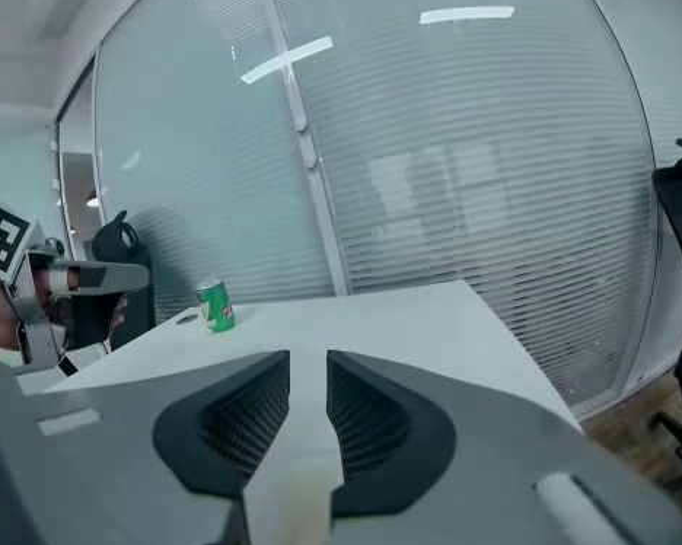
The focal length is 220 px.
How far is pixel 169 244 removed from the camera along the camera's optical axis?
2.167 ft

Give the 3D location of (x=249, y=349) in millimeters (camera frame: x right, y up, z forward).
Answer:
(-157, -138, 361)

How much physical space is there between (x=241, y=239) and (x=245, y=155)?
0.805ft

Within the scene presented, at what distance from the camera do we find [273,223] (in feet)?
1.85

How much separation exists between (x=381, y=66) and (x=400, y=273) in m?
0.51

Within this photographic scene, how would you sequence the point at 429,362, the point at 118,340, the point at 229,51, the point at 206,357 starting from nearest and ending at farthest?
the point at 429,362 < the point at 206,357 < the point at 229,51 < the point at 118,340

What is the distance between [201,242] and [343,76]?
2.111 ft

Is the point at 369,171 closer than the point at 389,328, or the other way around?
the point at 389,328

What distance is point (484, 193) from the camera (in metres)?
0.45

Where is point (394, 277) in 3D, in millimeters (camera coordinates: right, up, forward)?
(132, -14, 545)

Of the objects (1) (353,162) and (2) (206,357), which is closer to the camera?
(2) (206,357)

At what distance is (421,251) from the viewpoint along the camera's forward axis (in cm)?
51.3

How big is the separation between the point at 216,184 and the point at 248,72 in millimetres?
348

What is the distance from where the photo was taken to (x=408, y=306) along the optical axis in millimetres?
405

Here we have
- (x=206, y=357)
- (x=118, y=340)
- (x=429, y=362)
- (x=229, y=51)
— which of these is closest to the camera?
(x=429, y=362)

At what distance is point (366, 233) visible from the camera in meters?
0.52

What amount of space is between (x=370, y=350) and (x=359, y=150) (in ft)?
1.38

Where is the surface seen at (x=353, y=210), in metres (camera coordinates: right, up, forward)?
(0.031, 0.147, 0.510)

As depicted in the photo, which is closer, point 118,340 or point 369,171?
point 369,171

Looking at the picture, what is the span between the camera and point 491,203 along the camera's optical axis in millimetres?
449

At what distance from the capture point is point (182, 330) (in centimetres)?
47.2

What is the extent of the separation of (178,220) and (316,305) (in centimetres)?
57.5

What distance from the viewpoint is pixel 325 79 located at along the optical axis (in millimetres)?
416
